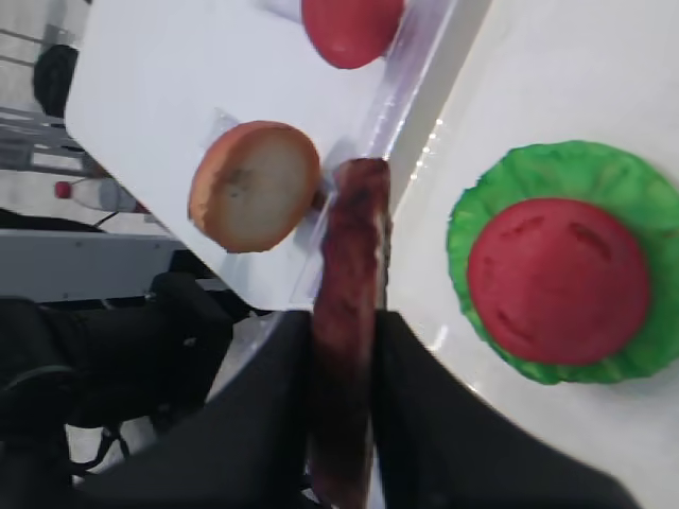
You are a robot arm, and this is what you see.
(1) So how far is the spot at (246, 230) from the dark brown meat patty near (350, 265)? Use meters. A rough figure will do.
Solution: around 0.25 m
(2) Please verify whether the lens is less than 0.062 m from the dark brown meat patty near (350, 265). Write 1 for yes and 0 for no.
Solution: 0
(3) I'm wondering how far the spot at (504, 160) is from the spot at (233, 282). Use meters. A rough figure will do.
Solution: around 0.26 m
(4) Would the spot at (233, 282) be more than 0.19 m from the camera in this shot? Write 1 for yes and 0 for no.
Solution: 1
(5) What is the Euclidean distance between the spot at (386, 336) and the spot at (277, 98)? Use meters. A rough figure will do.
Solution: around 0.35 m
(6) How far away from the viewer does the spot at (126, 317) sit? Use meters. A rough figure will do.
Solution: around 0.45 m
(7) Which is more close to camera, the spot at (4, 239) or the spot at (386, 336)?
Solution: the spot at (386, 336)
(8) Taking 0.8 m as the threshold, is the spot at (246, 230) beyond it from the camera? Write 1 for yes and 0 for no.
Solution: 0
